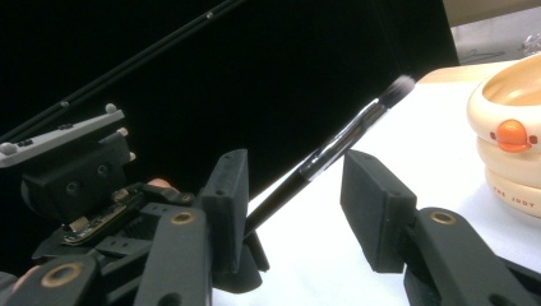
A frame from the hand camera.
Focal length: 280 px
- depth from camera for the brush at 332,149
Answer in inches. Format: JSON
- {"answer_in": 3.1}
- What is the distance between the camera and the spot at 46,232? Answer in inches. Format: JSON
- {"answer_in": 34.9}
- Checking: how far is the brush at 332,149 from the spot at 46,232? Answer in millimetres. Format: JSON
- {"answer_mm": 1123}
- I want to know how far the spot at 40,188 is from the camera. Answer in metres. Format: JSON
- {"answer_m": 0.135}
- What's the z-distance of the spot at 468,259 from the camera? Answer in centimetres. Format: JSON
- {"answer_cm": 5.2}
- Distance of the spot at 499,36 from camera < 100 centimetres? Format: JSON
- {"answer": false}
